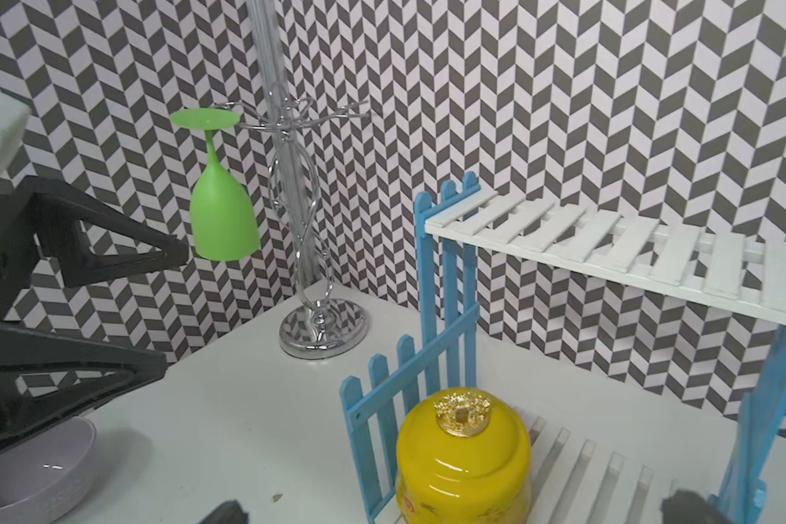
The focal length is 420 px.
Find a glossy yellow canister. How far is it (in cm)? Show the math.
Position in the image: (464, 497)
Edge pixels: (398, 471), (528, 471)
Apparent size = 528 - 398 = 130 px
Actual size: about 11.6 cm
Distance = focal length * actual size / apparent size = 420 * 11.6 / 130 = 37.5 cm
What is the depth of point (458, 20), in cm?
53.3
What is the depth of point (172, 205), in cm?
68.0
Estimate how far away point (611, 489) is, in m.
0.454
